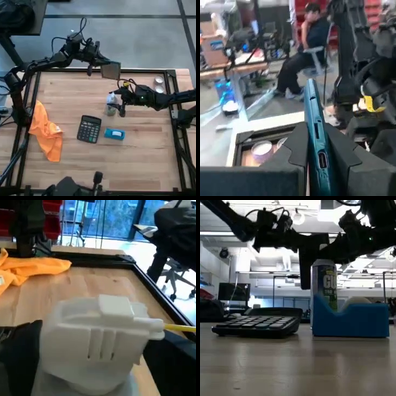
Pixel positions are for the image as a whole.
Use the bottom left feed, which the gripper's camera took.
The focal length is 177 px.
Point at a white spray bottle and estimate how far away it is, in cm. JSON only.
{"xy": [102, 333], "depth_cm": 7.7}
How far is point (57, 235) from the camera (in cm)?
231.2
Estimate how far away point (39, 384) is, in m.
0.092
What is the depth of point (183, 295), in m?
2.200
